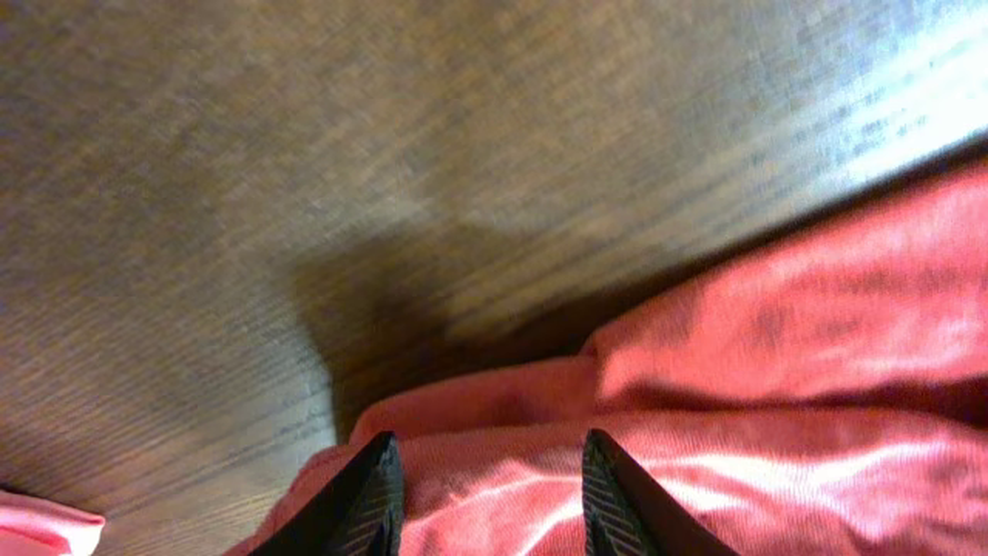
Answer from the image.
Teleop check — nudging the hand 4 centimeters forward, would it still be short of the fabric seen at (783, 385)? no
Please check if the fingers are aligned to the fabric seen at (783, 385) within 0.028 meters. no
